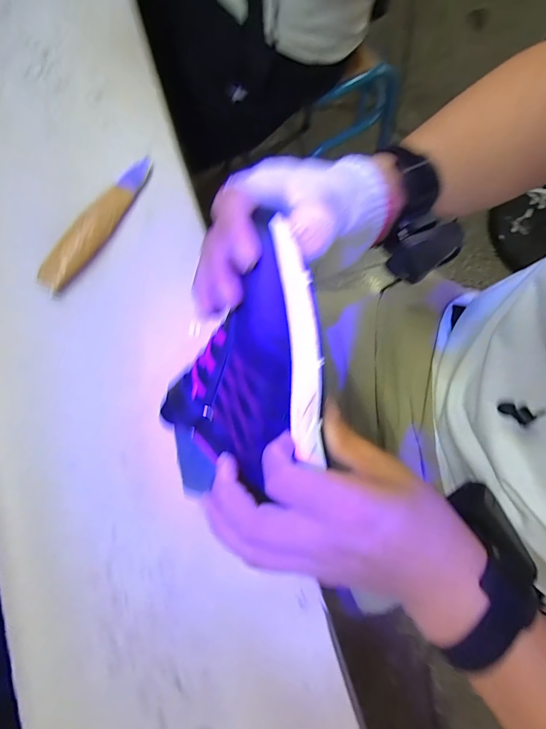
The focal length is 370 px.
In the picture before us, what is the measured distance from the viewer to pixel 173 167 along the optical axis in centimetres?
39.5

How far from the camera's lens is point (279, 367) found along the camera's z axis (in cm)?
22.3

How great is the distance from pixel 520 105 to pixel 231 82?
533 millimetres

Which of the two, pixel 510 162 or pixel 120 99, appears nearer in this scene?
pixel 510 162

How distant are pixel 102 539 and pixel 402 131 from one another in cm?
144.9

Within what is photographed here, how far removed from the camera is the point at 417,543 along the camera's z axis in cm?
20.2

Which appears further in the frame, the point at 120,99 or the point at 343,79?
the point at 343,79

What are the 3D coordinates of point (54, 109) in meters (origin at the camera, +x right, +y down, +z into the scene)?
(-0.239, -0.279, 0.400)

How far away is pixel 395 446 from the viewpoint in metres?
0.383

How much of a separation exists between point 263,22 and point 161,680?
0.832 metres

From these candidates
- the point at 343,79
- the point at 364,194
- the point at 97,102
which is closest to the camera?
the point at 364,194

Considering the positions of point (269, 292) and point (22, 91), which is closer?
point (269, 292)

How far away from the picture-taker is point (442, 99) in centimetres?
125.6

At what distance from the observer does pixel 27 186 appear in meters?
0.380

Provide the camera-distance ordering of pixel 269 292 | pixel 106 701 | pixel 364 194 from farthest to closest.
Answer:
pixel 106 701 > pixel 364 194 > pixel 269 292

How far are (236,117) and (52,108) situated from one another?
1.257ft

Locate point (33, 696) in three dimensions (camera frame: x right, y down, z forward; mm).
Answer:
(-186, 258, 284)

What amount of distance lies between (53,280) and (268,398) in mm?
263

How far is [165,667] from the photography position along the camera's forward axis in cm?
29.5

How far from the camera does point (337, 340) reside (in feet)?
1.549

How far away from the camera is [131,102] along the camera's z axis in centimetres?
40.3

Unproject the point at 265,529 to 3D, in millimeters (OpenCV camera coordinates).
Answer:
(-4, 94, 209)

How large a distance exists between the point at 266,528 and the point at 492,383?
230 millimetres
